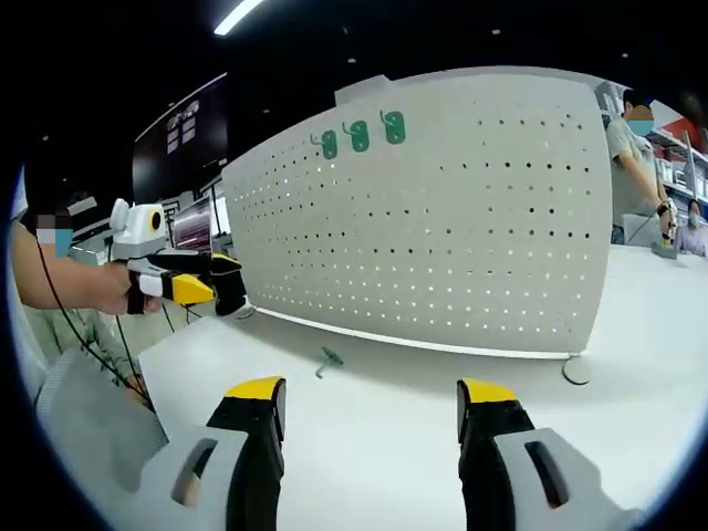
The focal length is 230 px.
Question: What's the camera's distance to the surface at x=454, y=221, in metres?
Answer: Approx. 0.261 metres.

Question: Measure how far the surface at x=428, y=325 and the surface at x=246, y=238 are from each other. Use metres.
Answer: Approx. 0.424 metres.

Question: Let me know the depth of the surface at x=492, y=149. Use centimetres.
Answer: Approx. 20.8 centimetres.

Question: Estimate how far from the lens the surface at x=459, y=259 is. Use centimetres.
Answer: Approx. 27.3 centimetres.

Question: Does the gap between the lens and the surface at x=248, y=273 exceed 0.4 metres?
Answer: Yes.

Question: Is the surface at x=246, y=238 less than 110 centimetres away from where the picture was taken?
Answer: Yes.

